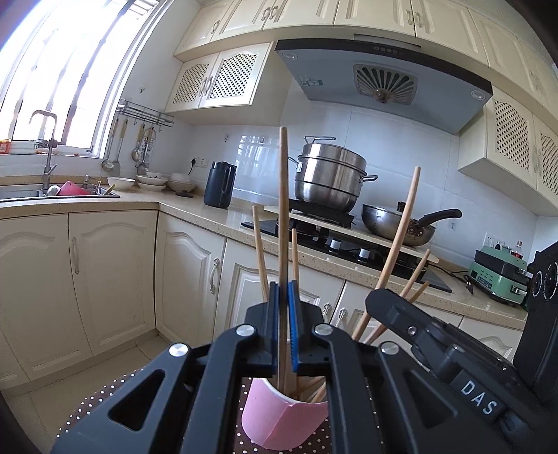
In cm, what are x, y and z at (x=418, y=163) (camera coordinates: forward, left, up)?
(91.8, -72.7, 36.8)

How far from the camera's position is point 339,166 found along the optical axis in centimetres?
73.1

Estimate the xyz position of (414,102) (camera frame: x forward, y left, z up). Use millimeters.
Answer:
(735, -642, 626)

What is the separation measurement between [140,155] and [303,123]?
1069 millimetres

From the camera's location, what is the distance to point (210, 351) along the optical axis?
0.065 metres

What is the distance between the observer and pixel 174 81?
43.76 inches

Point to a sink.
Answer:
(52, 195)

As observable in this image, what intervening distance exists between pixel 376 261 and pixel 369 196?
1.570 feet

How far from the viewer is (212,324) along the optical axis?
78.2 cm

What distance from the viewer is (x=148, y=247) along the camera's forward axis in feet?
2.733

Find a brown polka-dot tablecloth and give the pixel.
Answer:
[85,410]

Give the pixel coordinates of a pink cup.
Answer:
[279, 419]

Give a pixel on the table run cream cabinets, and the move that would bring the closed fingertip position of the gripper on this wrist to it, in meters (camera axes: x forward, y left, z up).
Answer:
(111, 279), offset (0.546, 0.709, -0.158)

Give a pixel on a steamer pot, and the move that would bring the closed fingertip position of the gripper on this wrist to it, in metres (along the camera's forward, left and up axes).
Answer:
(330,182), offset (0.616, -0.178, 0.220)

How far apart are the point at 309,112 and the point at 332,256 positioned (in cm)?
92.1

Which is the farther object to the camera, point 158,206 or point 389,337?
point 158,206

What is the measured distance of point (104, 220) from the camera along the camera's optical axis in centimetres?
60.5

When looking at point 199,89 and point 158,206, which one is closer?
point 158,206

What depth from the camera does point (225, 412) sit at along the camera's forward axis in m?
0.040

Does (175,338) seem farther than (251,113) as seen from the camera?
No

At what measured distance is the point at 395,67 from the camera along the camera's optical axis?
553 millimetres

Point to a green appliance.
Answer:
(498, 275)

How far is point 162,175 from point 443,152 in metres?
1.695
